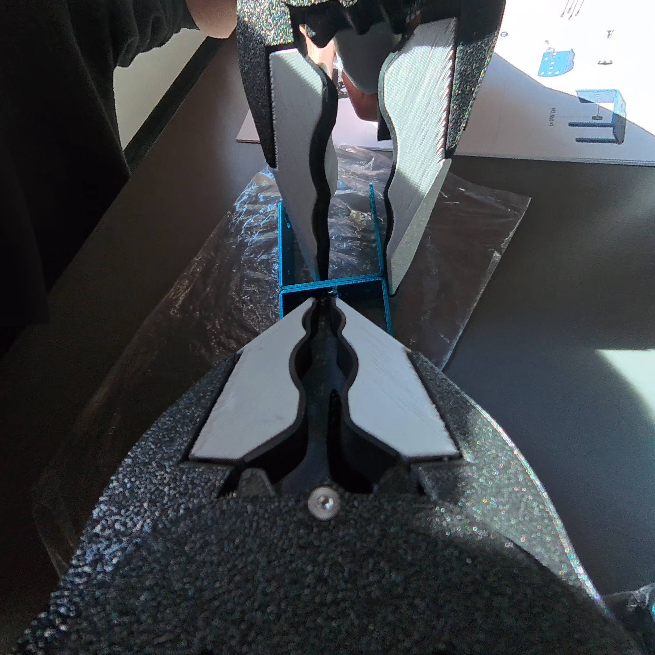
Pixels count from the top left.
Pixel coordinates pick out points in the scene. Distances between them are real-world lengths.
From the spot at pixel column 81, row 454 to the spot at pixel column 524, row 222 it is 301 millimetres.
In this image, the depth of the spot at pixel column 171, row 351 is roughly 179 millimetres.
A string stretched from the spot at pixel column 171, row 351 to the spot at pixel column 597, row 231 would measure 260 millimetres.
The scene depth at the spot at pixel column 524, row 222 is 159 millimetres.
